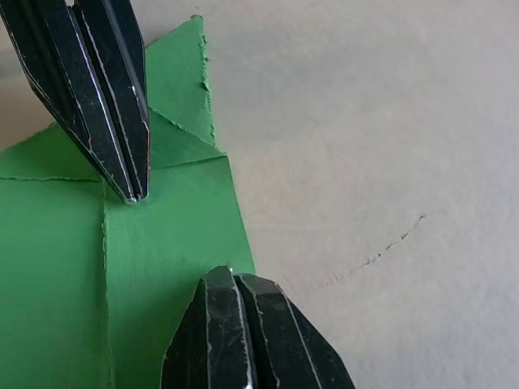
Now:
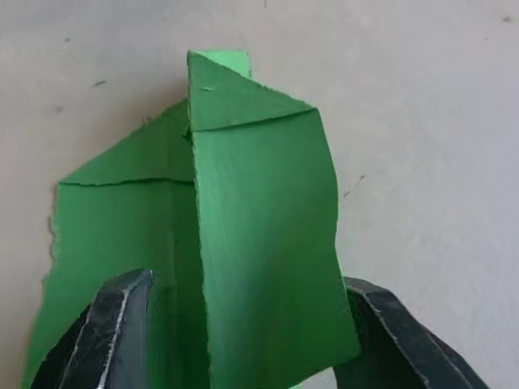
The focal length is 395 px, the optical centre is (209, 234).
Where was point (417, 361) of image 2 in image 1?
on the gripper
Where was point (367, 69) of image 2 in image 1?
[425, 73]
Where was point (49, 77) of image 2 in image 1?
hidden
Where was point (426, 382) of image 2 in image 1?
on the gripper
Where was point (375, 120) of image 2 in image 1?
[432, 135]
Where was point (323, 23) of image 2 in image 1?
[377, 12]
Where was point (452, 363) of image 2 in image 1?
on the gripper
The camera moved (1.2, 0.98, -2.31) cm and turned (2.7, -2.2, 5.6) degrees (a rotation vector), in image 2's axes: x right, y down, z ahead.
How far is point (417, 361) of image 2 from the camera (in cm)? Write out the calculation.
Match in image 1: it moves with the camera, so can't triangulate
Estimated depth ≈ 6.3 cm
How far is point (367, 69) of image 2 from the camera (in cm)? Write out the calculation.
Match in image 1: (425, 73)
Lens distortion: small
Without the rotation = (425, 73) rotated by (-2.7, 2.2, -5.6) degrees = (425, 70)
Disparity in x = 425 − 367 = 58 px
Pixels from centre = 425 − 209 = 216 px
Depth = (focal length × move right − pixels from centre × move ahead) ÷ disparity = (395 × 1.2 − 216 × (-2.31)) ÷ 58 = (474 − (-498.96)) ÷ 58 = 972.96 ÷ 58 = 16.8 cm
